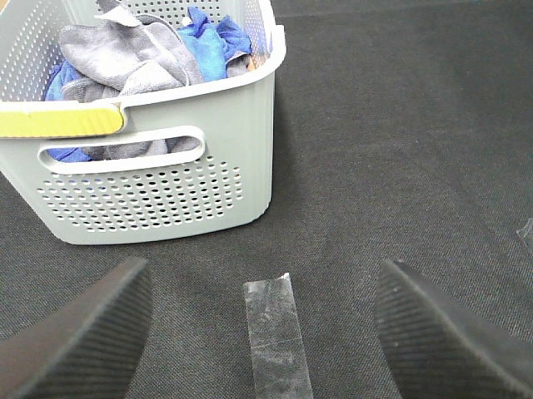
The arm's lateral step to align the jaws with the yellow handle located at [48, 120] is 13.9 centimetres to the left.
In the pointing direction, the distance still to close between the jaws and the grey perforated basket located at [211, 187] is 24.0 centimetres.
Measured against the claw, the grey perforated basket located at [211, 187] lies left.
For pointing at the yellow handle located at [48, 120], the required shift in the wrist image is up.
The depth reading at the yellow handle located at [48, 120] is 27.2 centimetres.
